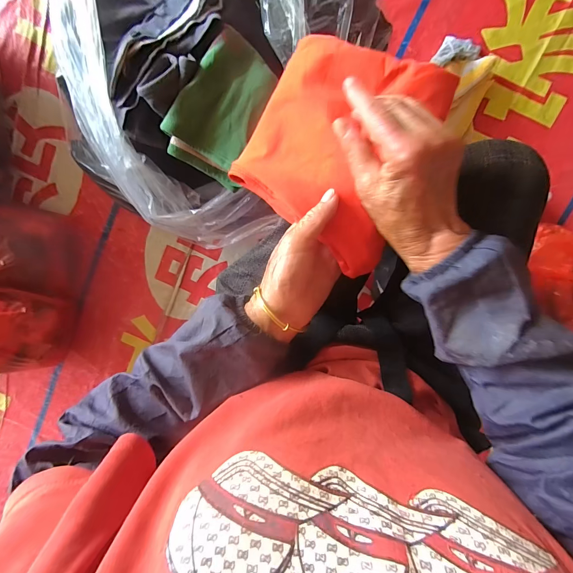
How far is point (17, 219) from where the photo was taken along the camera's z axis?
0.65 m

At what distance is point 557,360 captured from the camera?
0.23 m

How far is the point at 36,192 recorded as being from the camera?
831 millimetres

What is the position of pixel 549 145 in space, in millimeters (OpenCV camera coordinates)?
(623, -335, 734)

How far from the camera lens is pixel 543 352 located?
22.3 centimetres

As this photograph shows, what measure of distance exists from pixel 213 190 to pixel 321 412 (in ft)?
1.60

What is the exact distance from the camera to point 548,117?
2.361ft

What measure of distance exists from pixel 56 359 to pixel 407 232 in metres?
0.93

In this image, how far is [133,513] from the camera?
0.580 ft

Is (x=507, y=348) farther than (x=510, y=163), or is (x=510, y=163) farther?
(x=510, y=163)

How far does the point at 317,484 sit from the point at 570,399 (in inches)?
7.45

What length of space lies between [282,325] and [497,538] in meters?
0.18

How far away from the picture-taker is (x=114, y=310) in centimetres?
86.8

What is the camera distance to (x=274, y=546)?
0.16 metres

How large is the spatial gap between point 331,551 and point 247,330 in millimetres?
148

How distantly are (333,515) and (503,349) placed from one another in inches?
6.43

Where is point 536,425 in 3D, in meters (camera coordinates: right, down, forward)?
(0.180, 0.099, 0.226)

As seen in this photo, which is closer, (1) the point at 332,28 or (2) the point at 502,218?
(2) the point at 502,218

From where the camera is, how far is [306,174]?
11.06 inches

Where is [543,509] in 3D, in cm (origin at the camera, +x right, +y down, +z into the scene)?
(16.9, 14.6, 20.7)

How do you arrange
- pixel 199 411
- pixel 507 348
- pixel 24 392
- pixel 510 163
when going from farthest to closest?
pixel 24 392, pixel 510 163, pixel 199 411, pixel 507 348

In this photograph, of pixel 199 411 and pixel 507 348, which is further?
pixel 199 411

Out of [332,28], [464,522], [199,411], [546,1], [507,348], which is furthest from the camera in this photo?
[546,1]
